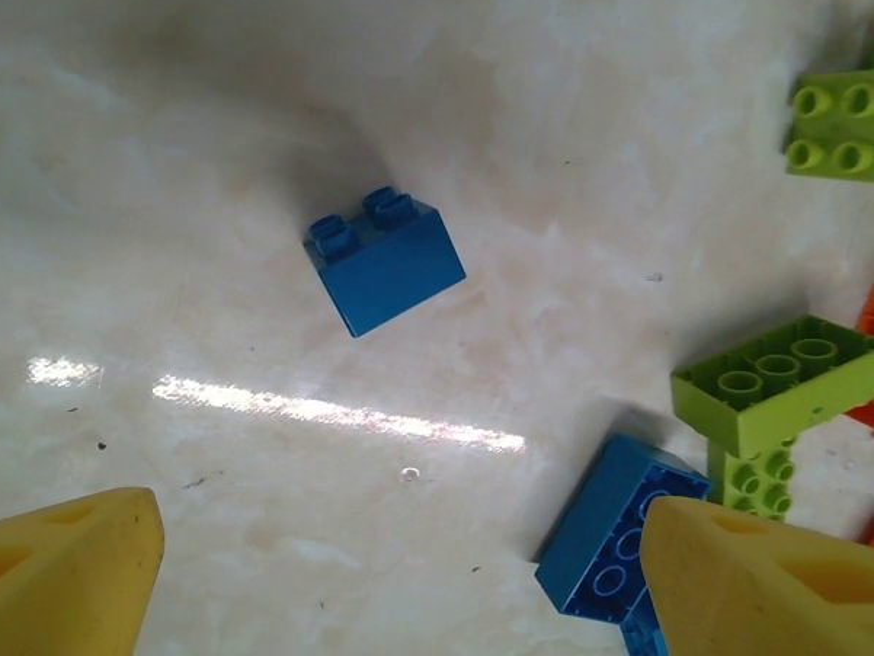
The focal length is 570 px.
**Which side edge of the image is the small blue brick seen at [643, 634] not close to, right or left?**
left

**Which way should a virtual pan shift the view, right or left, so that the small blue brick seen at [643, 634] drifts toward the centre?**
right

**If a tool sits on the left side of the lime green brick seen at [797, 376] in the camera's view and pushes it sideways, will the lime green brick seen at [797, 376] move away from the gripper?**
yes

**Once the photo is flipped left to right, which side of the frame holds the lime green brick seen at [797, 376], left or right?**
left

